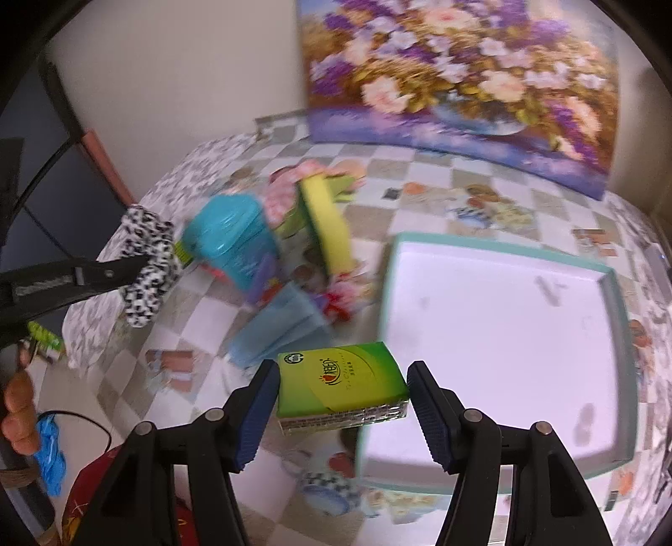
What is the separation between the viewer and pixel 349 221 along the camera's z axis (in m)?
0.316

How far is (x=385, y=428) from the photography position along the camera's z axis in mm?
189

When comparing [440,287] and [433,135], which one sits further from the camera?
[433,135]

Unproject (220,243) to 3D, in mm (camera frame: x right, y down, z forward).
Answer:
(-110, -48, 216)

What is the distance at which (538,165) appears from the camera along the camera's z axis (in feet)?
0.995

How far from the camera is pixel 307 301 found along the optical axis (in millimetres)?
203

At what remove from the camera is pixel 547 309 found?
20.8cm

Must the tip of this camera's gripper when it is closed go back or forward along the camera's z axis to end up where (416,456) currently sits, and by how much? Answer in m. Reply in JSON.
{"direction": "forward", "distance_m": 0.043}

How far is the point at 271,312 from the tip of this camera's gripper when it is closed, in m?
0.099

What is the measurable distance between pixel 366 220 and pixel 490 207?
173mm

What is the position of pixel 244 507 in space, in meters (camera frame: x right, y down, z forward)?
(-0.088, 0.194, 0.165)

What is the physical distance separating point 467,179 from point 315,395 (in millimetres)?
371

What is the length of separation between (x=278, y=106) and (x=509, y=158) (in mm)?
531

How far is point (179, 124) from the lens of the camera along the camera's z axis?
0.614 meters

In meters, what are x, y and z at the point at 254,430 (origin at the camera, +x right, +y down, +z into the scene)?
(-0.030, 0.047, 0.077)

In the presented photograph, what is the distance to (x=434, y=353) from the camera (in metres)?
0.214

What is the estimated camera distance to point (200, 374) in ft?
0.795

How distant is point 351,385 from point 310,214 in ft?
0.588

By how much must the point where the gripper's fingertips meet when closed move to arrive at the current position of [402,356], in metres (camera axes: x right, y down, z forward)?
(0.053, 0.017, 0.089)

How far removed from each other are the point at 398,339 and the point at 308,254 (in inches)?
5.79

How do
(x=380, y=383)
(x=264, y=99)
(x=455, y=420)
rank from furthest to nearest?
(x=264, y=99) → (x=380, y=383) → (x=455, y=420)

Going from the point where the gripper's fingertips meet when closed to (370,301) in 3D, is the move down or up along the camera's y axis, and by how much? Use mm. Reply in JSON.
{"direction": "up", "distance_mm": 31}

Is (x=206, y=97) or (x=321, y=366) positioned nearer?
(x=321, y=366)

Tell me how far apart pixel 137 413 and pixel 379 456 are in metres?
0.293

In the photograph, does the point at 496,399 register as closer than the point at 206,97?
Yes

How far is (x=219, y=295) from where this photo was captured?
0.293m

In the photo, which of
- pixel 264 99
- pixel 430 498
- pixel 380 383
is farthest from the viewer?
pixel 264 99
